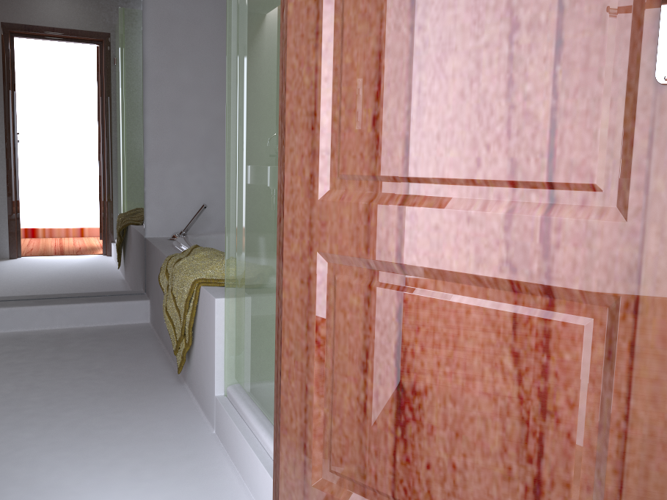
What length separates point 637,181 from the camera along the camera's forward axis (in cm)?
76

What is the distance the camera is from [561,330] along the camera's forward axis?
2.77 ft

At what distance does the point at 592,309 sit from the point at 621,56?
310 mm

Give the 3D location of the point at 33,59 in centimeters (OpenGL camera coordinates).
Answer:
(-154, 98, -336)

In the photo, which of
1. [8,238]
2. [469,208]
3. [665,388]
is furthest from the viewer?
[8,238]

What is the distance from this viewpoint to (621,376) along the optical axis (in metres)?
0.79

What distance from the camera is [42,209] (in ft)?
11.4

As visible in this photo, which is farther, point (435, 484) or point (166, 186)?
point (166, 186)

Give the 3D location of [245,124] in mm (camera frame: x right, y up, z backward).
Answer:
(-262, 374, -1939)

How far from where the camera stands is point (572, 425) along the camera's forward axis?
2.77 feet

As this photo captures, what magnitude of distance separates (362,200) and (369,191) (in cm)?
2

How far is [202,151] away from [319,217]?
9.23 ft

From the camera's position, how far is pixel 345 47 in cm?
105

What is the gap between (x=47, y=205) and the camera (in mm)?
3472

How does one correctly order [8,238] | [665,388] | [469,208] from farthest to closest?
[8,238]
[469,208]
[665,388]

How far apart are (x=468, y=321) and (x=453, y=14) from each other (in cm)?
43

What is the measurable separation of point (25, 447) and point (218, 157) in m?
2.16

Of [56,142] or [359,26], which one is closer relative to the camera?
[359,26]

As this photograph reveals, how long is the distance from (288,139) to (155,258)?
2.35 m

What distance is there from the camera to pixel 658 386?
765 millimetres

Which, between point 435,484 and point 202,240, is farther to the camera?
point 202,240

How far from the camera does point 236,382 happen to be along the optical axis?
84.3 inches

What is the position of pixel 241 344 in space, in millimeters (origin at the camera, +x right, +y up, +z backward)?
(-288, -297, -2043)
